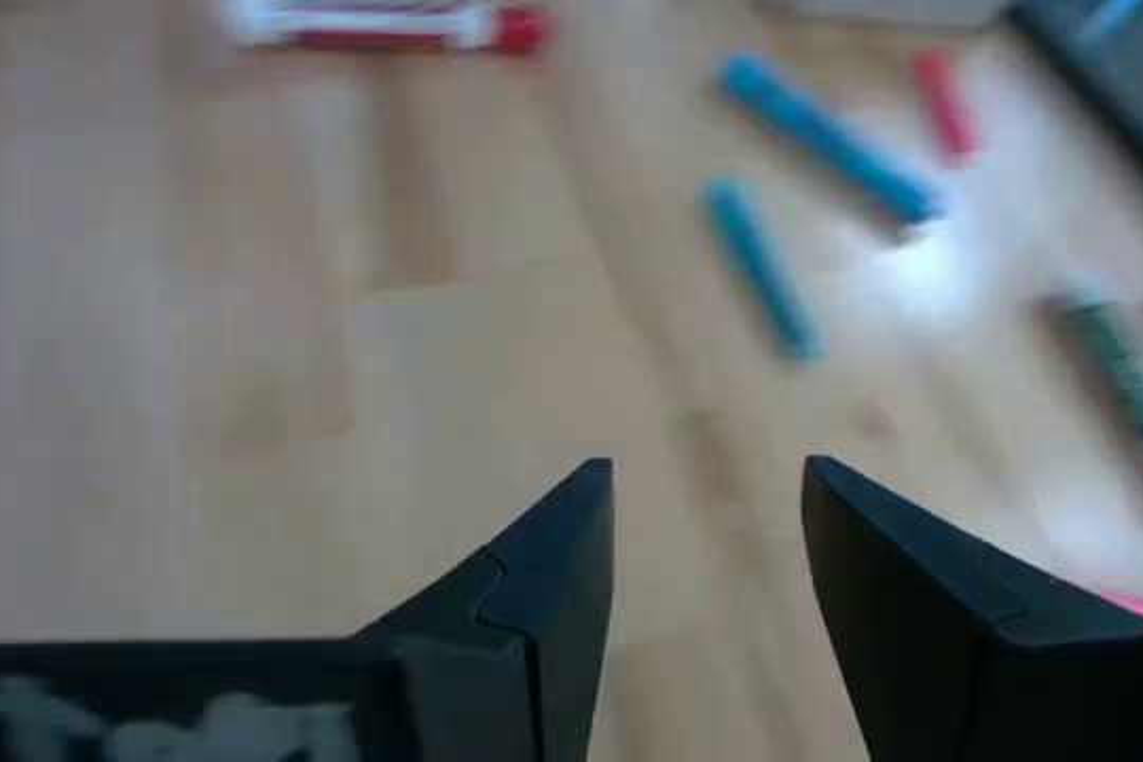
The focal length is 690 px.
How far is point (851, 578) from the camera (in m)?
0.087
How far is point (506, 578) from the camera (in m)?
0.067
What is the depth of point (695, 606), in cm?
20.2
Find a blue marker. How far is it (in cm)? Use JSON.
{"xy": [756, 85], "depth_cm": 32.0}
